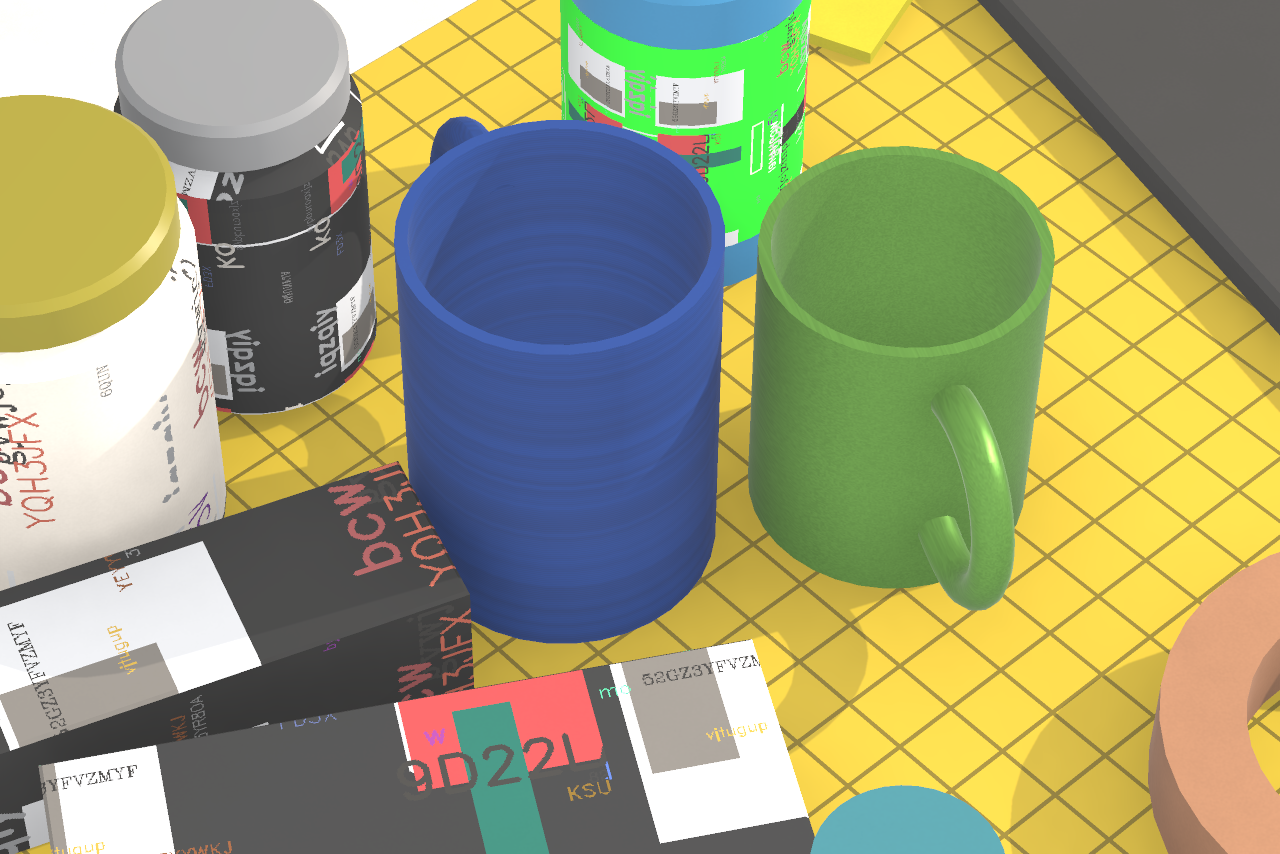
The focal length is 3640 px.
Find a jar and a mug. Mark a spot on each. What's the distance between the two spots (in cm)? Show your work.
Jar: at (263, 187), depth ≈ 86.1 cm
Mug: at (563, 433), depth ≈ 81.9 cm
Gap in the image plane ≈ 9.2 cm
Depth gap = 86.1 − 81.9 = 4.2 cm
Straight-line distance = √(gap in the image plane² + depth gap²) = √(9.2² + 4.2²) = 10.1 cm
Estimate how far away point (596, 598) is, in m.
0.864
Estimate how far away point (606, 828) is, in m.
0.785
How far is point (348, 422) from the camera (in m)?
0.923
